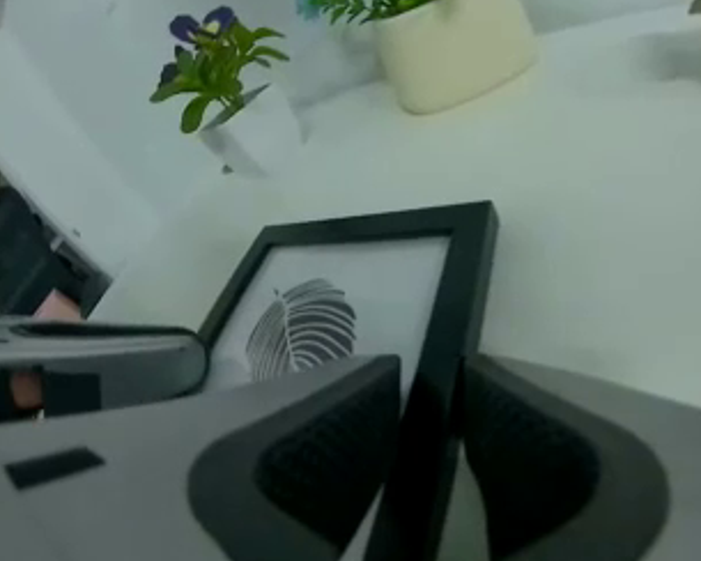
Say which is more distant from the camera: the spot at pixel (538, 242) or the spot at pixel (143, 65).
The spot at pixel (143, 65)
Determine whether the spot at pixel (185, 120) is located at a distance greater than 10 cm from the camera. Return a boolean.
True
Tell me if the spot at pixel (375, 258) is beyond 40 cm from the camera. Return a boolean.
False
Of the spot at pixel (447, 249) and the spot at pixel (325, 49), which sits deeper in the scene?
The spot at pixel (325, 49)
